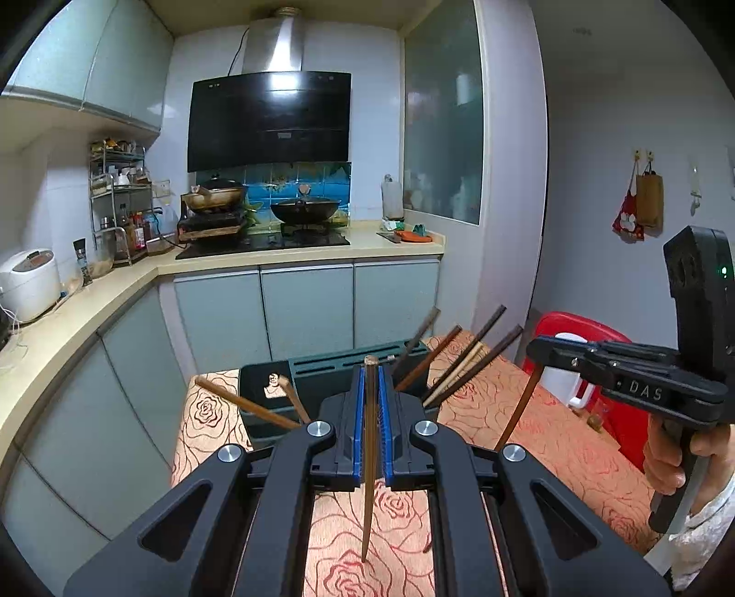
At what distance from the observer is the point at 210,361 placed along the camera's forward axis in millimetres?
1085

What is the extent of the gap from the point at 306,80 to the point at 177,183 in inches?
34.63

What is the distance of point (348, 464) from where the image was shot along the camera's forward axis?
66 mm

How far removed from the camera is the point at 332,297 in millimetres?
1122

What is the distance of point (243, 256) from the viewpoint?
97.7 cm

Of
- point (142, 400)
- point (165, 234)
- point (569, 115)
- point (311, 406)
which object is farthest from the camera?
point (569, 115)

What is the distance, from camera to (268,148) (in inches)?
46.78

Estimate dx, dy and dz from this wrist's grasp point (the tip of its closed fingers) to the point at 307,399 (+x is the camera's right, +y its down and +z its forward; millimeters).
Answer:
(-61, 62, 145)

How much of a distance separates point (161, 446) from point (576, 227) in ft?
8.939

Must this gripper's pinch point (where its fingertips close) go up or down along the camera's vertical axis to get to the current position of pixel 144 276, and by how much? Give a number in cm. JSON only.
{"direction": "up", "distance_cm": 13.6}

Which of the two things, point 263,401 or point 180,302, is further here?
point 180,302

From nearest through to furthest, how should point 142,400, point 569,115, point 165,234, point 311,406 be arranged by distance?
point 311,406, point 142,400, point 165,234, point 569,115

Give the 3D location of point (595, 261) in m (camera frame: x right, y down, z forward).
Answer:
(1.656, -0.316, 1.539)

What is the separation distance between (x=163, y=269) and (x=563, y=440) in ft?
4.189

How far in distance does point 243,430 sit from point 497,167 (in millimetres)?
1004

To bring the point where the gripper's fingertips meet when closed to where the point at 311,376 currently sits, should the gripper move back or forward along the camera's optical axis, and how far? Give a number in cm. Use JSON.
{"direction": "forward", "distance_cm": 13.8}

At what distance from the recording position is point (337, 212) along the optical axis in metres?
1.522

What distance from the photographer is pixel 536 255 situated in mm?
979

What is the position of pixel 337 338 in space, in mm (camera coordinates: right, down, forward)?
(-125, 141, 1201)

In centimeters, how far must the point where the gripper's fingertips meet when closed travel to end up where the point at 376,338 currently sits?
113.1

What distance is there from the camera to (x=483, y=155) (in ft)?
2.675

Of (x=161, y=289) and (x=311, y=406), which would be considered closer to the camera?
(x=311, y=406)

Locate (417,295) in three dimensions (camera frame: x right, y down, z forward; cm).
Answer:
(22.3, -4.0, 122.5)

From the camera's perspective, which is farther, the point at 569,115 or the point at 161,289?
the point at 569,115

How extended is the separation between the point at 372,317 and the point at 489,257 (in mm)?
541

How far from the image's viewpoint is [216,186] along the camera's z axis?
101.3 centimetres

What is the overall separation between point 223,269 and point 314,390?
2.854ft
